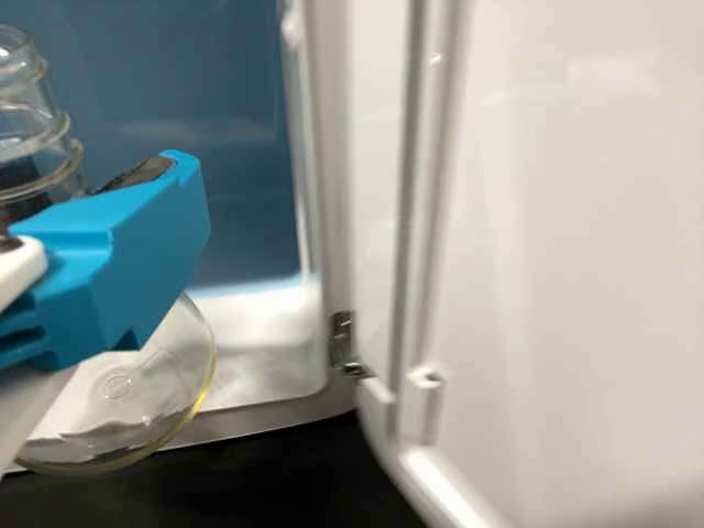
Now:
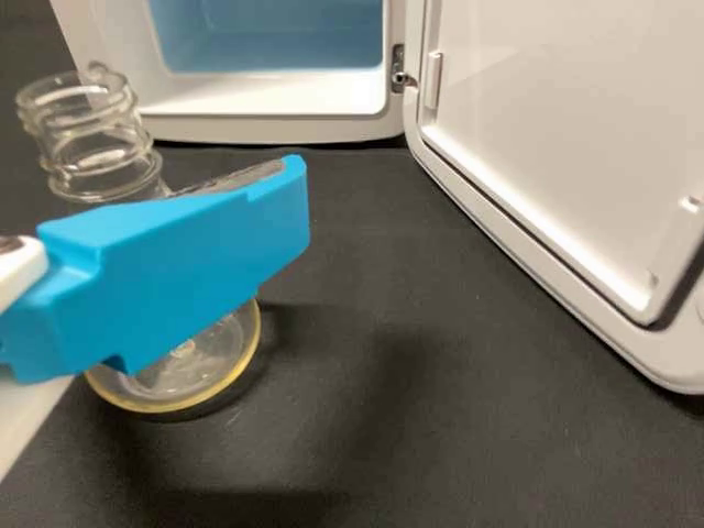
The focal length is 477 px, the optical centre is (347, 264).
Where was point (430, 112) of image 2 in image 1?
[419, 443]
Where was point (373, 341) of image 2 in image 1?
out of view
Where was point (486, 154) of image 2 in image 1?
out of view
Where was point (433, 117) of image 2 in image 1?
[424, 445]
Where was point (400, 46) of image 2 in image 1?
[346, 315]
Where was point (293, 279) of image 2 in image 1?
out of view
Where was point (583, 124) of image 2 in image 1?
out of view
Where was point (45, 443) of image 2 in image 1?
out of view
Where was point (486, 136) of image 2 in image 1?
out of view
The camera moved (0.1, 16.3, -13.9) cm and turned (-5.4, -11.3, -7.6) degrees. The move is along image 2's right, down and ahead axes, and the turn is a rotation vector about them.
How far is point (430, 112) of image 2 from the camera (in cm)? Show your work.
In image 1: (419, 443)
Lens distortion: small
Without the rotation = (419, 443) rotated by (5.4, 11.3, 7.6) degrees = (493, 414)
Parallax in y = 414 - 112 = 302 px
Pixels from centre = 414 - 264 = 150 px
Depth = (focal length * move down - pixels from centre * move ahead) / parallax = (477 * 16.3 - 150 * (-13.9)) / 302 = (7775.1 - (-2085)) / 302 = 9860.1 / 302 = 32.6 cm
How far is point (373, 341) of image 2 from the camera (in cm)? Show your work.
In image 1: out of view, so can't triangulate
Estimated depth: about 25.0 cm
